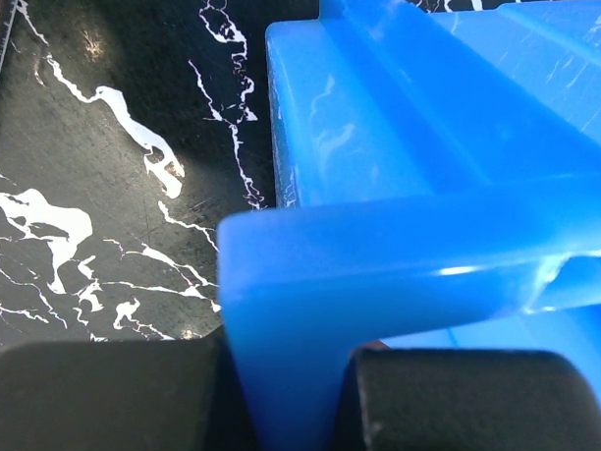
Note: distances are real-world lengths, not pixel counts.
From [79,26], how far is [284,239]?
4.79 inches

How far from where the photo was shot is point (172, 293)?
20.3 centimetres

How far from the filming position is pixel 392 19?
108mm

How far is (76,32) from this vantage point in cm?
12.5

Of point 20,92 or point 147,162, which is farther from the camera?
point 147,162

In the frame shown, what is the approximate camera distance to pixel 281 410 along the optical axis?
2.43 inches

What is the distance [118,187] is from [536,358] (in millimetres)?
159

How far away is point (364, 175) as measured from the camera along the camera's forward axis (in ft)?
0.233

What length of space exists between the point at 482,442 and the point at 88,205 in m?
0.167

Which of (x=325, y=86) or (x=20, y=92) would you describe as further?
(x=20, y=92)

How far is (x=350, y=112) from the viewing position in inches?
3.37

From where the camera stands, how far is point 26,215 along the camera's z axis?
0.508 ft

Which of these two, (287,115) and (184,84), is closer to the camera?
(287,115)

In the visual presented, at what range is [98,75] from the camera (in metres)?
0.134

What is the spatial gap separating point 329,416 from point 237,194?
12.9 centimetres

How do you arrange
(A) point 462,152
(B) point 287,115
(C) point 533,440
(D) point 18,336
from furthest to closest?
(D) point 18,336, (B) point 287,115, (A) point 462,152, (C) point 533,440

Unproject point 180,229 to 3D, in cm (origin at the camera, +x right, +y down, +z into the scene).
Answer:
(-5.7, 0.2, 18.2)

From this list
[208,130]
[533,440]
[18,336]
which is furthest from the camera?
[18,336]

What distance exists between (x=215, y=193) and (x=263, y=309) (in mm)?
136

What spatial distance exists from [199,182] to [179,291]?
0.219ft

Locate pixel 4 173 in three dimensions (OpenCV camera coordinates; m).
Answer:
(-0.111, -0.019, 0.143)

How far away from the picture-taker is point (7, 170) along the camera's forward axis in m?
0.143

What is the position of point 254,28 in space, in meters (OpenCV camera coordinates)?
(-0.017, -0.072, 0.141)
